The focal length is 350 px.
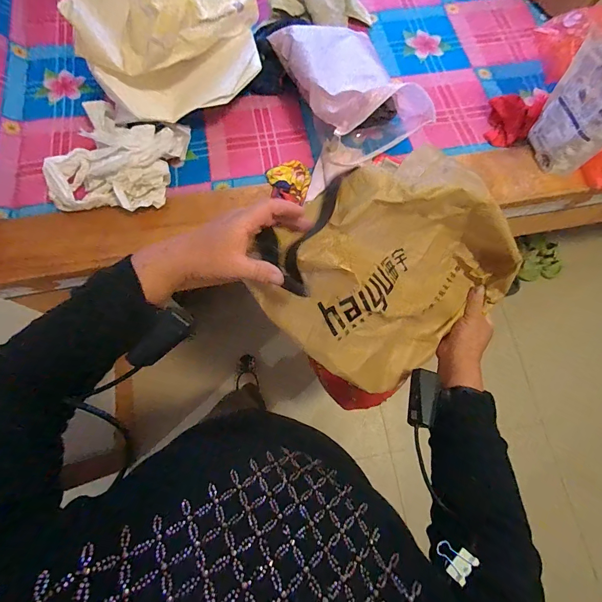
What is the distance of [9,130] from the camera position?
0.759 metres

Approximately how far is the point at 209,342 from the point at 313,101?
2.796 feet

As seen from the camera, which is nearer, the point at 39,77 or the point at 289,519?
the point at 289,519

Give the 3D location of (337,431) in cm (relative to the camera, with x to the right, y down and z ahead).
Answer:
(13.6, 49.4, 131.3)

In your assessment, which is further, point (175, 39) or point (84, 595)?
point (175, 39)

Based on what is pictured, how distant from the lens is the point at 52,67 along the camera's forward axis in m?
0.828

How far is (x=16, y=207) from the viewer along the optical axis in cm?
71.3

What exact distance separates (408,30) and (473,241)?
0.786 meters

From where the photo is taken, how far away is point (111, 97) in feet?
2.424

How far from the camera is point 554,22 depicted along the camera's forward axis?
720mm

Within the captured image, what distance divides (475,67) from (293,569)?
1126 millimetres

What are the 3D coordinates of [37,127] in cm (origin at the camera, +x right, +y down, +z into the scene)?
(-57.9, -38.2, 76.4)

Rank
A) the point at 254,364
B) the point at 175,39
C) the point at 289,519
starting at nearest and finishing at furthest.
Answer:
1. the point at 289,519
2. the point at 175,39
3. the point at 254,364

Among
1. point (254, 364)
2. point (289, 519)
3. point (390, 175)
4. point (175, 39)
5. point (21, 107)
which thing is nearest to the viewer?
point (289, 519)

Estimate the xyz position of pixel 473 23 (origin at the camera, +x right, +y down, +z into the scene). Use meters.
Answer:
(0.464, -0.749, 0.937)

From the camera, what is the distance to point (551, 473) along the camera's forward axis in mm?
1472

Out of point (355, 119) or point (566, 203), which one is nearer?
point (355, 119)

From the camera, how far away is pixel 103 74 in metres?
0.707

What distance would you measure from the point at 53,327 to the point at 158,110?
60.1cm

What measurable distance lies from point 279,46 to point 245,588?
36.51 inches

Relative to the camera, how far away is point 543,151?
74.8 cm

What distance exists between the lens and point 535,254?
143.6 cm

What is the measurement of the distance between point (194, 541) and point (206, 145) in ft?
2.514
